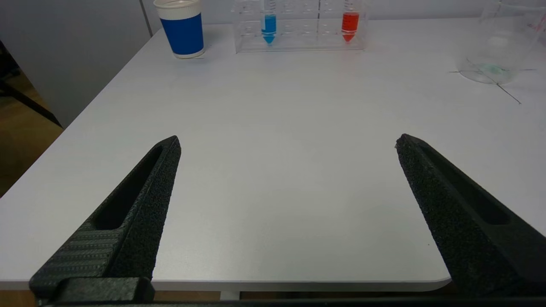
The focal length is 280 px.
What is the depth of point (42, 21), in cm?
71.5
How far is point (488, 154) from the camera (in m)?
0.29
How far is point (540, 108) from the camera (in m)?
0.35
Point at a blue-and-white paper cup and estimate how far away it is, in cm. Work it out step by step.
Location: (186, 39)
Edges: (164, 29), (201, 26)
Size in the image = sqrt((201 - 164)^2 + (29 - 26)^2) = 37 px
Real size: about 6.3 cm
Distance = focal length * real size / size in the image = 280 * 6.3 / 37 = 47.7 cm
